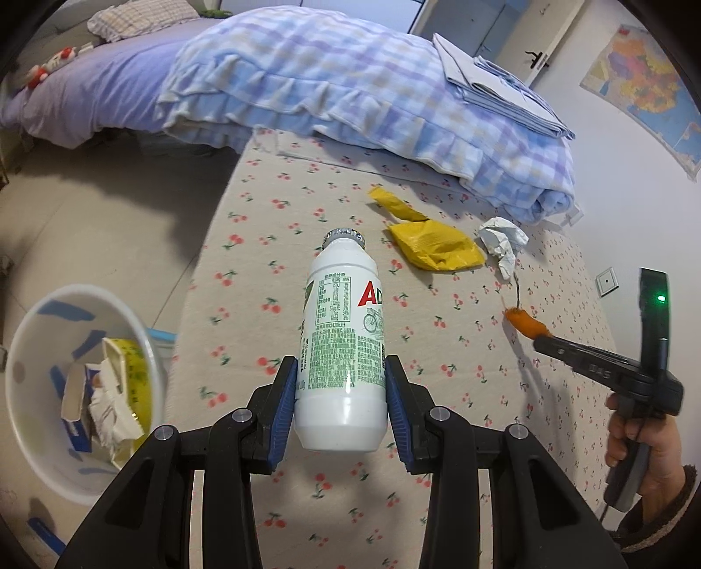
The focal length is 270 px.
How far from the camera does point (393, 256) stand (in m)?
0.268

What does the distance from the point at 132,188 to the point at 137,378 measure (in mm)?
710

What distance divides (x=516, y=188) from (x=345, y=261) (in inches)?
14.57

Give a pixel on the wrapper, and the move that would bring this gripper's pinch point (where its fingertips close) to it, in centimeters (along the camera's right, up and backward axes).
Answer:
[433,244], offset (9.8, 8.9, -14.5)

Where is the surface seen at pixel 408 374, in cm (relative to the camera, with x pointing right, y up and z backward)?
(5.4, -6.5, -21.1)

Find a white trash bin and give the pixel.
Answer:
(31, 350)

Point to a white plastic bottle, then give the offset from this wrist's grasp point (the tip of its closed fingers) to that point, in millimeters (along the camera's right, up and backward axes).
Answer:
[342, 342], offset (0, 17, 26)

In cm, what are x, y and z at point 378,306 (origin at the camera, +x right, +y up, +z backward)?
(1.6, -0.5, -12.1)

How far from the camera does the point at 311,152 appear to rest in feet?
1.003

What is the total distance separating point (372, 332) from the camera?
0.110 meters

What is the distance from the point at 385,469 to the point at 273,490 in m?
0.082

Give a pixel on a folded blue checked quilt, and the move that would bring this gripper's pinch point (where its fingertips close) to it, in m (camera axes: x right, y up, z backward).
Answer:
[350, 88], offset (0.010, 0.302, -0.141)

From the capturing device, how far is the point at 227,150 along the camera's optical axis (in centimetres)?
73.3

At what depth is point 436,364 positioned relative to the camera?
0.733 feet

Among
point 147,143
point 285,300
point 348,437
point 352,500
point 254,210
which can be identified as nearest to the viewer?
point 348,437

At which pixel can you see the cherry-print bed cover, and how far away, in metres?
[456, 372], 0.226 metres

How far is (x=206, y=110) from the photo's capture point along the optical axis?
291mm

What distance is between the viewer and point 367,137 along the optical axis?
30.0 cm

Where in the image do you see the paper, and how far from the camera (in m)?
(502, 241), 0.308 m

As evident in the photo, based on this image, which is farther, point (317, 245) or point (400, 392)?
point (317, 245)

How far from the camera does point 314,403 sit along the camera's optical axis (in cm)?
9.3

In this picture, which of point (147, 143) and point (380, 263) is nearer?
point (380, 263)

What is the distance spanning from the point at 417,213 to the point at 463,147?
0.128 metres
